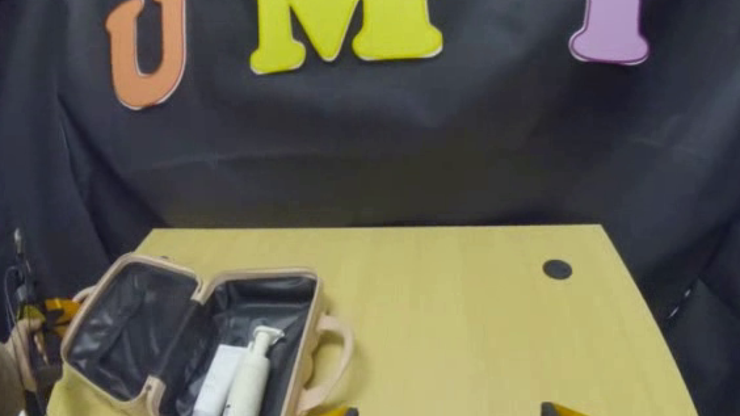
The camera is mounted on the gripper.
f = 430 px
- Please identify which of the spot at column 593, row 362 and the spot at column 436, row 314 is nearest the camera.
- The spot at column 593, row 362 is nearer the lens.
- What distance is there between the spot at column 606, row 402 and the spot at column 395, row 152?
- Close to 565 millimeters.
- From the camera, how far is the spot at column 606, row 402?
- 410 millimeters, roughly.
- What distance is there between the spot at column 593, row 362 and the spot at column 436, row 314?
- 250 millimeters or so.
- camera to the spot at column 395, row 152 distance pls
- Somewhere near 723 millimeters.
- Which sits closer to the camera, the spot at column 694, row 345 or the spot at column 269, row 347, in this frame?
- That's the spot at column 269, row 347.
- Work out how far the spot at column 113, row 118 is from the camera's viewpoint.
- 766 millimeters or so.
